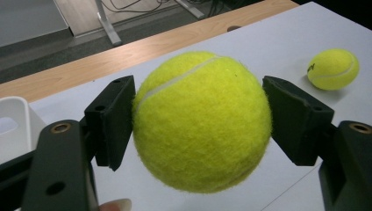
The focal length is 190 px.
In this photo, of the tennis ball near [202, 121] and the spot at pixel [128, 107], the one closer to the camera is the tennis ball near [202, 121].
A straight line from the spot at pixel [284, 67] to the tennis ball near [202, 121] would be 351 mm long.
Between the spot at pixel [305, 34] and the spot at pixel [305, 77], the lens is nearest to the spot at pixel [305, 77].
